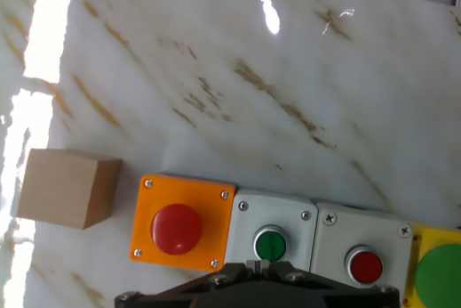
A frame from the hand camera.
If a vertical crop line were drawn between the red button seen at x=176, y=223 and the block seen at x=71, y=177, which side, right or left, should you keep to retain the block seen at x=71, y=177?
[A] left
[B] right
[A]
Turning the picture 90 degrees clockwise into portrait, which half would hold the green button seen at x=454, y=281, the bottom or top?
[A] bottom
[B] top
[A]
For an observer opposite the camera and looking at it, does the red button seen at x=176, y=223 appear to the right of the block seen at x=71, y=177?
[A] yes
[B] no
[B]
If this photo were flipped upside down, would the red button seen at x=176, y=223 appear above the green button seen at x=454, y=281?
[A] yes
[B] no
[B]
